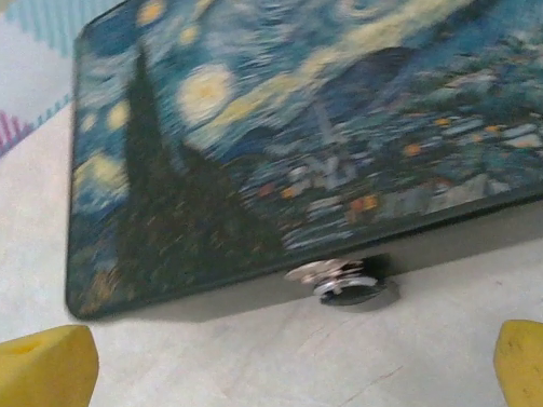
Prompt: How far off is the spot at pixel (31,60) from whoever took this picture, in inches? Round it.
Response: 15 in

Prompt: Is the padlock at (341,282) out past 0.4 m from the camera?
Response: No

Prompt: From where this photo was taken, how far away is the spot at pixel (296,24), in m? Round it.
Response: 0.18 m

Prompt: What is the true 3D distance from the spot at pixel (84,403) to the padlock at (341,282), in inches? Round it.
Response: 4 in

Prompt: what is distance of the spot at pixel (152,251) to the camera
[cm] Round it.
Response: 18 cm

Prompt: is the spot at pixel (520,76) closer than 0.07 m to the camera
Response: No

